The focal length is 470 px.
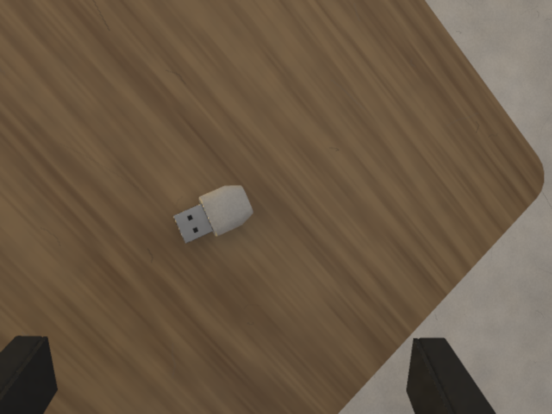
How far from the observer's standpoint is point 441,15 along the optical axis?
22.0 centimetres

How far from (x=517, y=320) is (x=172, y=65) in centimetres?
20.1

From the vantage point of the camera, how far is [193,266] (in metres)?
0.19

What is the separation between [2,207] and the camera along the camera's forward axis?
0.564ft

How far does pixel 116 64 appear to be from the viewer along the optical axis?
18.3 cm

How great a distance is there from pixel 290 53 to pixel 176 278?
106 millimetres

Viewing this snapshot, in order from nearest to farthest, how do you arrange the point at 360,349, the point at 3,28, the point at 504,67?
the point at 3,28 < the point at 360,349 < the point at 504,67

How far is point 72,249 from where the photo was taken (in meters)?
0.18

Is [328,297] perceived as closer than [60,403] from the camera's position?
No

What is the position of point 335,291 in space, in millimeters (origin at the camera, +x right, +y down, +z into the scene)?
(26, 37, 205)

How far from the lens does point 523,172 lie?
231 mm

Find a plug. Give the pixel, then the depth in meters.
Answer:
(215,213), 0.183 meters

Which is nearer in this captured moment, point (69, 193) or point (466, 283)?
point (69, 193)

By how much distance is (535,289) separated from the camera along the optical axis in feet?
0.76

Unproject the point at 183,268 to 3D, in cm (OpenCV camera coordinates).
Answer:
(-3.8, 2.5, 18.8)

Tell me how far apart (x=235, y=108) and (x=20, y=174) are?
8.6 centimetres

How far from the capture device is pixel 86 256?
0.588ft

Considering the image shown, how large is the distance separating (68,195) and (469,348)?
19.1 centimetres
